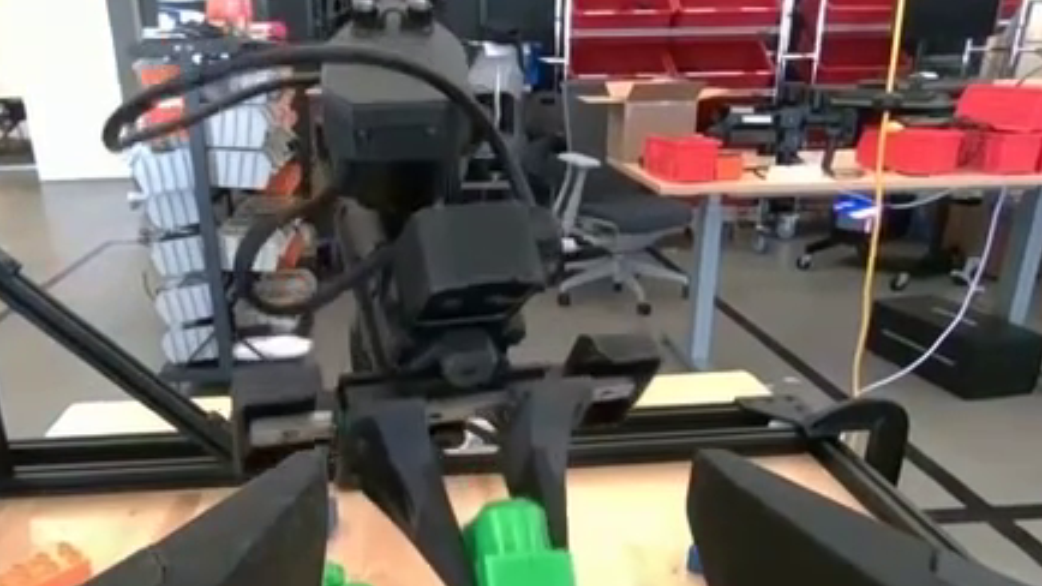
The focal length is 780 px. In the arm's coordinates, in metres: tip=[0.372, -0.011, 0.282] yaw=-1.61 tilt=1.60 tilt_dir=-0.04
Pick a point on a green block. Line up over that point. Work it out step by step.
Green block: at (522, 567)
Where the gripper would land: below the image
Offset right in the image ≈ 0.016 m
Offset up in the image ≈ 0.132 m
Image right, in the arm's axes = (cos(yaw), sin(yaw)) = (cos(-1.61), sin(-1.61)) = (-0.039, -0.999)
Image up, in the arm's axes = (-sin(yaw), cos(yaw)) = (0.999, -0.039)
Move = offset right × image right + offset up × image up = 0.016 × (-0.039, -0.999) + 0.132 × (0.999, -0.039) = (0.131, -0.021) m
Target = tip + move = (0.372, -0.011) + (0.131, -0.021) = (0.503, -0.032) m
Distance to move = √(0.131² + (-0.021)²) = 0.133 m
Lined up to begin with (within 0.02 m)? 0.133 ≥ 0.02, so no
